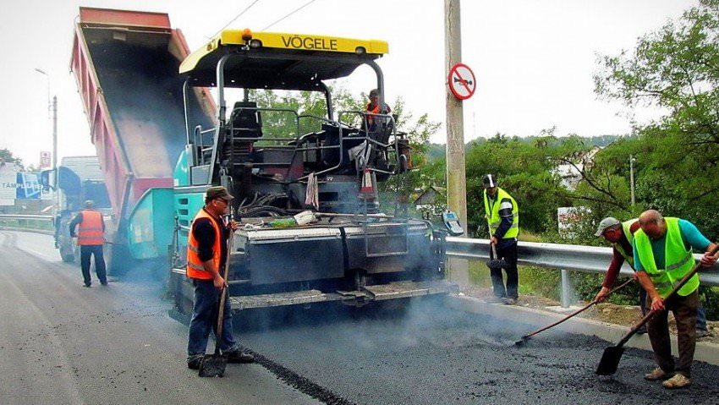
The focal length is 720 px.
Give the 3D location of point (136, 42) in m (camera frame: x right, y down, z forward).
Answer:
(-3.45, -2.48, 11.16)

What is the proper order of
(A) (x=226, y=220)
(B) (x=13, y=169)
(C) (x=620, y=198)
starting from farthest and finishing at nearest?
(B) (x=13, y=169), (C) (x=620, y=198), (A) (x=226, y=220)

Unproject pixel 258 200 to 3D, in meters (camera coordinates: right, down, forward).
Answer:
(-1.02, -0.02, 7.25)

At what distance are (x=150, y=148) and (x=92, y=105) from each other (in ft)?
4.97

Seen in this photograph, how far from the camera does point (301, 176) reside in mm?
7574

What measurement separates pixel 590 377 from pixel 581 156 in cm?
1011

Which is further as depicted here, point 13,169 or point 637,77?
point 13,169

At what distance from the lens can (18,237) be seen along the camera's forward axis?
89.1 feet

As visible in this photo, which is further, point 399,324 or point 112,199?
point 112,199

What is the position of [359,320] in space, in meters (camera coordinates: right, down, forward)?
(0.00, 1.16, 7.07)

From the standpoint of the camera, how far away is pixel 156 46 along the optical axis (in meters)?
11.3

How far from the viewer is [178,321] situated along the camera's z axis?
7.09m

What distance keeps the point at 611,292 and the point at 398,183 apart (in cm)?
282

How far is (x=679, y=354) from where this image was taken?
456cm

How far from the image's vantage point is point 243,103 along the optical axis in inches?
287

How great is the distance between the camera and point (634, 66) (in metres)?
11.6

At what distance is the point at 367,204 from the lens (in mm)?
7621

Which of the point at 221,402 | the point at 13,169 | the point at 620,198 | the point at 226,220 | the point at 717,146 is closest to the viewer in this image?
the point at 221,402

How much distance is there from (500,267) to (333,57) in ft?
8.99

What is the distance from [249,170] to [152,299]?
3.06m

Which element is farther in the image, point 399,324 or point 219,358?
point 399,324

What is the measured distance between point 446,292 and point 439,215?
1.07 metres

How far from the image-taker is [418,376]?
16.2 feet
